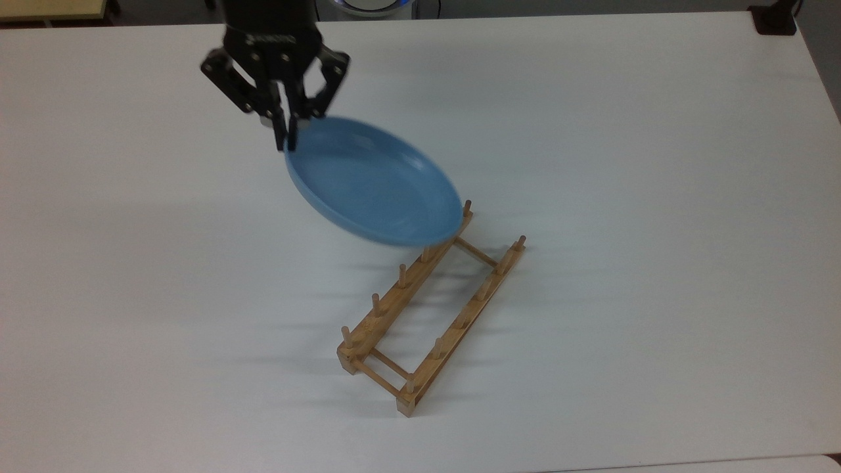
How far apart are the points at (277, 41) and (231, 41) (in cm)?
3.9
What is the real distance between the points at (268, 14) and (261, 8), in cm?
0.7
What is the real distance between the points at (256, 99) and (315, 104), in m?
0.055
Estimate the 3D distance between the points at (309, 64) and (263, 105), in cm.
6.0
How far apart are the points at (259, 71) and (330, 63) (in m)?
0.061
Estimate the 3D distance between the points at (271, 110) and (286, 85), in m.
0.034
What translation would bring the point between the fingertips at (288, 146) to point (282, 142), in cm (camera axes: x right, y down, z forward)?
-0.4, -0.2, -0.8
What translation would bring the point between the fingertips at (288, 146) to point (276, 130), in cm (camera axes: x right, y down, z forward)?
-0.6, -1.1, -2.4
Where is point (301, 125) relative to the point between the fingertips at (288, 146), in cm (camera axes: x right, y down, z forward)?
1.7, -1.6, -2.4
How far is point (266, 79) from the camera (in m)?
0.511
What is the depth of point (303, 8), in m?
0.470
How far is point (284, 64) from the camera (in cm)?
49.9
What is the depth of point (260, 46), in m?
0.497
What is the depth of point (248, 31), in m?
0.463
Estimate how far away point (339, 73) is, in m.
0.512
